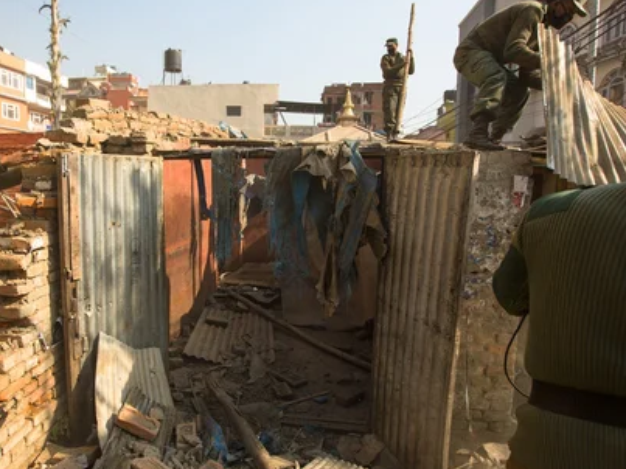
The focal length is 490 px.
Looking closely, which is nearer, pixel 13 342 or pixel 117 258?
pixel 13 342

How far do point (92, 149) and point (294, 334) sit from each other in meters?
3.89

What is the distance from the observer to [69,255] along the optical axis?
399 cm

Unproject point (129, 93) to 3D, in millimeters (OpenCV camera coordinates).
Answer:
(-13512, -10338, 34942)

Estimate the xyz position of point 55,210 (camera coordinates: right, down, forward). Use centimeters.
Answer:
(-221, -21, 399)

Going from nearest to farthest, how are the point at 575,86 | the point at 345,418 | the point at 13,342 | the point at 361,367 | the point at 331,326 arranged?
the point at 13,342
the point at 575,86
the point at 345,418
the point at 361,367
the point at 331,326

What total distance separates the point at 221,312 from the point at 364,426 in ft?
10.4

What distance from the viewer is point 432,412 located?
4213mm

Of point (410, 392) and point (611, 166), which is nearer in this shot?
point (611, 166)

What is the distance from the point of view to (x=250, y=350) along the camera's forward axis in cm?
658

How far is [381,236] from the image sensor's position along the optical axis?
15.3ft

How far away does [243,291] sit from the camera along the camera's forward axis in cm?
869

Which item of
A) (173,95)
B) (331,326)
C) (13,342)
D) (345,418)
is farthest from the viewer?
(173,95)

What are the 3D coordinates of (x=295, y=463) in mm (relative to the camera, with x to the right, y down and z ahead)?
(-150, 1900, 4035)

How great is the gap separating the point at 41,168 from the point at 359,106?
38464 mm

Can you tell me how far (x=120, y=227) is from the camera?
4.60 metres

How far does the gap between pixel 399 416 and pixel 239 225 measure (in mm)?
2958

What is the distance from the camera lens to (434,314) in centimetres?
418

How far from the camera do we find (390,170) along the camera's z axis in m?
4.72

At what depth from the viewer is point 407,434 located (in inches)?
176

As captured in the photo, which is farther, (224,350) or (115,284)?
(224,350)

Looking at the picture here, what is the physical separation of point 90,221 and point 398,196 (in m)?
2.80

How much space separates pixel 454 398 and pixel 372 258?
3.40 metres
